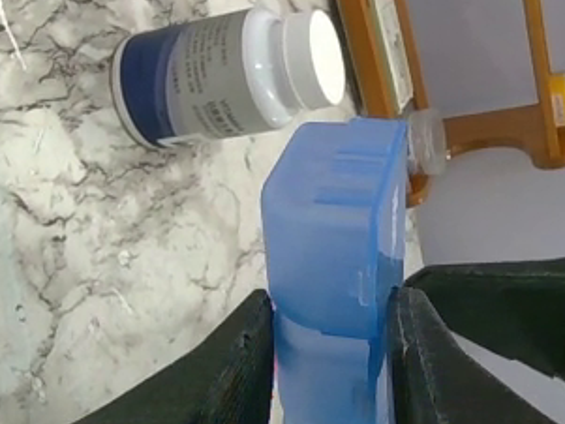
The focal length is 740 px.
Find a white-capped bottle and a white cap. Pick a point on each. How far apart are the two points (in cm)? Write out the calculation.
White-capped bottle: pixel (233, 74), depth ≈ 28.3 cm
White cap: pixel (312, 53), depth ≈ 28.0 cm
Difference across the image ≈ 3.1 cm
Depth difference = 28.3 - 28.0 = 0.3 cm
Straight-line distance = √(difference across the image² + depth difference²) = √(3.1² + 0.3²) = 3.1 cm
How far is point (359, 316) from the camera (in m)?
0.126
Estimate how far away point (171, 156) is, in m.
0.338
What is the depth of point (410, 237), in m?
0.775
